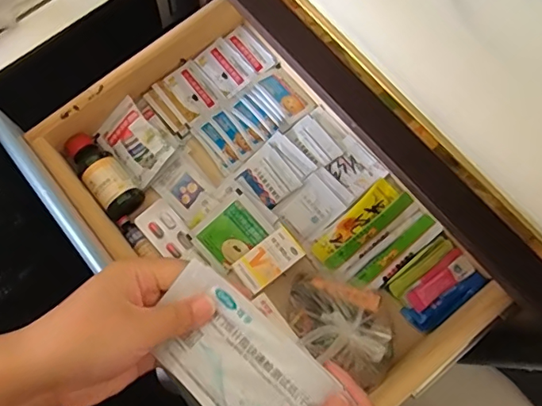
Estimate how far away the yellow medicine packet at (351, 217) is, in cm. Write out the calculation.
Edges: (320, 261), (397, 185)
Actual size ≈ 11.1 cm
Size in the image = √((397 − 320)² + (261 − 185)²) = 108 px
Focal length ≈ 500 px
Depth = focal length × actual size / size in the image = 500 × 11.1 / 108 = 51.4 cm
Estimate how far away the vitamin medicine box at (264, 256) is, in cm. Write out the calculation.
Edges: (239, 283), (295, 237)
Actual size ≈ 7.1 cm
Size in the image = √((295 − 239)² + (283 − 237)²) = 72 px
Depth = focal length × actual size / size in the image = 500 × 7.1 / 72 = 49.3 cm
